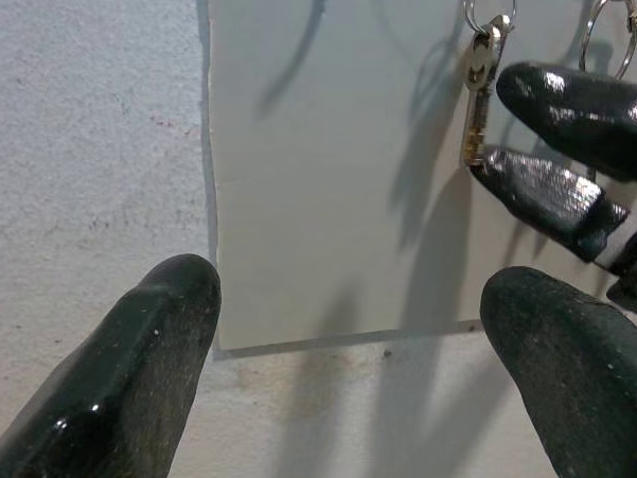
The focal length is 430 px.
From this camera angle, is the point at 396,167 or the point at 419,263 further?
the point at 419,263

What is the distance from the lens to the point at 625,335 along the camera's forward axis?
0.067 meters

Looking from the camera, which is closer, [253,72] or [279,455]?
[253,72]

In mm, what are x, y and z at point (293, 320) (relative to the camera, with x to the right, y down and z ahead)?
(-12, 40, 209)

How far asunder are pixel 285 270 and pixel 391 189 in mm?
61

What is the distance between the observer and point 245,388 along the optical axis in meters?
0.217

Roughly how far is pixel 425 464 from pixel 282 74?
250 mm

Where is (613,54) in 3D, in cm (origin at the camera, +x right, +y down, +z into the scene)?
(13.6, -8.5, 19.8)

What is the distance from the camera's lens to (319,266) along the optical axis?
20.1 centimetres

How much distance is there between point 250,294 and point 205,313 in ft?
0.351

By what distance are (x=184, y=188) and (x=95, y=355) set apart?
0.393 ft

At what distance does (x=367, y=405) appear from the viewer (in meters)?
0.244

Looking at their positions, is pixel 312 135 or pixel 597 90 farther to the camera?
pixel 312 135

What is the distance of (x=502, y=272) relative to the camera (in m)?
0.099

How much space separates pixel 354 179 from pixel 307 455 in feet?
0.528

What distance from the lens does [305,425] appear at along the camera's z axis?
237 millimetres

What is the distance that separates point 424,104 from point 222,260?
0.363 ft

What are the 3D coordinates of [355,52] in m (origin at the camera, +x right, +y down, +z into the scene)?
(0.015, -0.074, 0.171)

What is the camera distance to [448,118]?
192 mm

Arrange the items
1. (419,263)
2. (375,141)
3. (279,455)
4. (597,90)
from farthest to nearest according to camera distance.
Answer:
(279,455)
(419,263)
(375,141)
(597,90)

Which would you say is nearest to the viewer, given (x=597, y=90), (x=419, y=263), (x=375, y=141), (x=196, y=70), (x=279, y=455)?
(x=597, y=90)

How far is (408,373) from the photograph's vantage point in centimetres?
24.3

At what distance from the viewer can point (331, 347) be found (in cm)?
22.2
